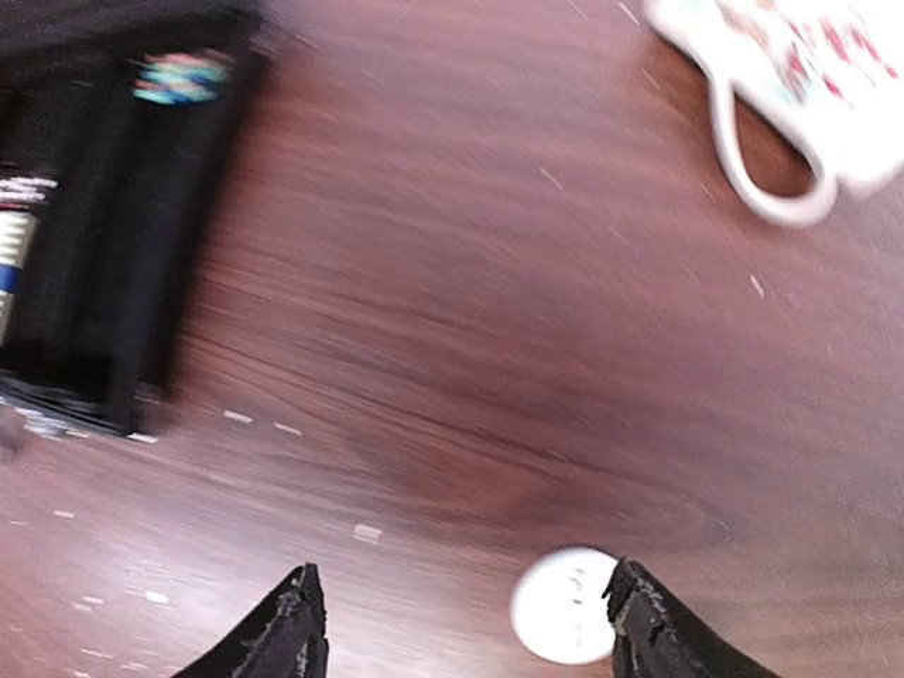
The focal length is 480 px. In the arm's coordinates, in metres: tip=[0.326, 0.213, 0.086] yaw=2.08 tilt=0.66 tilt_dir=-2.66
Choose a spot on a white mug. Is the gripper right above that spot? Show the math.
White mug: pixel (814, 64)
Where the gripper would land: (462, 534)
Error right in the picture ≈ 0.157 m
Error up in the picture ≈ 0.178 m
Picture right, in the arm's axes = (cos(yaw), sin(yaw)) = (cos(2.08), sin(2.08)) = (-0.487, 0.873)
Picture up, in the arm's axes = (-sin(yaw), cos(yaw)) = (-0.873, -0.487)
Move = error right · picture right + error up · picture up = 0.157 · (-0.487, 0.873) + 0.178 · (-0.873, -0.487) = (-0.232, 0.050) m
Goal = tip + move = (0.326, 0.213) + (-0.232, 0.050) = (0.094, 0.263) m
Distance to move = √((-0.232)² + 0.050²) = 0.237 m
Lined up (within 0.02 m)? 0.237 ≥ 0.02, so no
